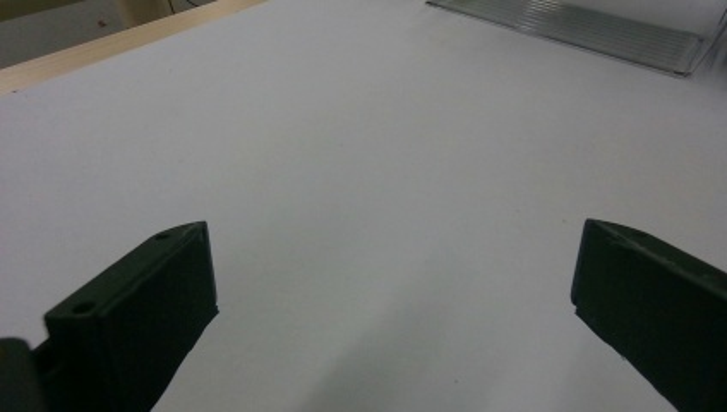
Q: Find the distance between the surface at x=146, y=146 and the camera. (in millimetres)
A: Approximately 234 mm.
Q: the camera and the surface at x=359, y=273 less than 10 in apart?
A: yes
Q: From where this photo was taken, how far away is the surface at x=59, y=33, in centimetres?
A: It's about 167.3 cm away.
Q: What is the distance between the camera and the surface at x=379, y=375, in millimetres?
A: The camera is 148 mm from the surface at x=379, y=375.
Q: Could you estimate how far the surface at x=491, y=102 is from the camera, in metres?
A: The surface at x=491, y=102 sits about 0.279 m away.
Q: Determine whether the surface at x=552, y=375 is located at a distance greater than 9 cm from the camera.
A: yes
